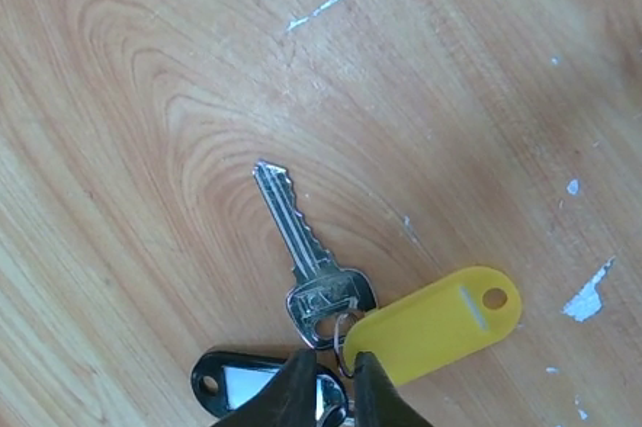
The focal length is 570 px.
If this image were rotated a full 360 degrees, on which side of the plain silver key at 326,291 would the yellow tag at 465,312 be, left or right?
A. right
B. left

A

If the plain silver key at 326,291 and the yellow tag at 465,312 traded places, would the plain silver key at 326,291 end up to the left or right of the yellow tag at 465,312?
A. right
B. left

A

